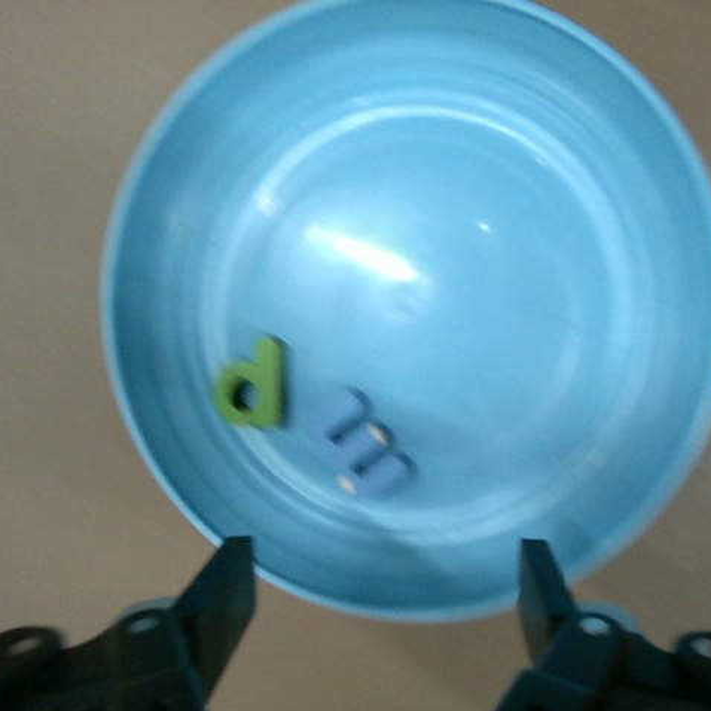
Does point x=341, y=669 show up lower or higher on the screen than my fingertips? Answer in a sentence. In the image, point x=341, y=669 appears lower than the fingertips.
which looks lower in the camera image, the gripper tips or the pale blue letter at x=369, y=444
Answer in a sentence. The gripper tips are lower in the camera image.
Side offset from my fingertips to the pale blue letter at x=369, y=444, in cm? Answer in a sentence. To line the gripper up with the pale blue letter at x=369, y=444, it needs to move 0.8 cm left.
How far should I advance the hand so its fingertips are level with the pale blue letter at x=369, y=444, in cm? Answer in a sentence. Depth-wise, along the approach, the pale blue letter at x=369, y=444 lies in front of the fingers by 4.1 cm.
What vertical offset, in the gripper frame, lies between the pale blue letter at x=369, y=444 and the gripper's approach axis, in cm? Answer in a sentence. According to the wrist camera, the pale blue letter at x=369, y=444 sits relative to the claw's center line at 3.1 cm up.
